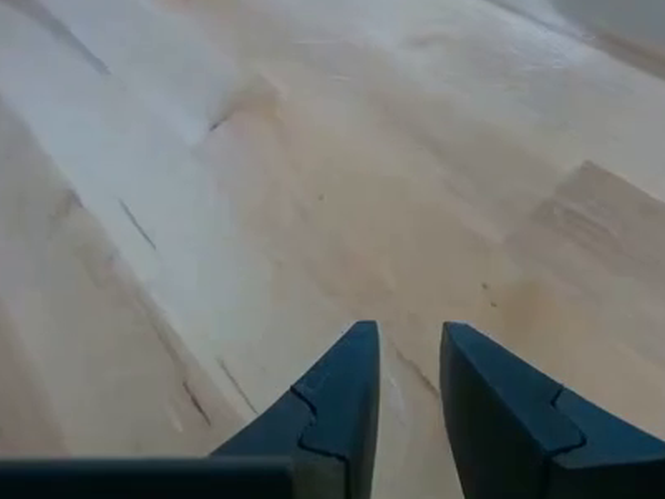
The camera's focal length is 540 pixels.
Which of the surface at (131, 239) and the surface at (491, 183) is at the front, depth-wise? Reply in plain English.
The closer one is the surface at (491, 183).

How far away from the viewer does the surface at (599, 357) sit, in m? Reply in plain English.
Approximately 0.138 m.

How far does the camera sit from the surface at (649, 229), in m? Reply in plain English.
Roughly 0.152 m.

Estimate the camera's range to the surface at (267, 169). I need it in m. Reply in plain English.
0.205 m.

How far is the surface at (360, 216) from me, looking through this camera, in m? Reply in plain English.
Around 0.183 m.

How far away does the surface at (518, 213) sit from the point where this was shot, in m? Reply in plain English.
The camera is 0.167 m from the surface at (518, 213).

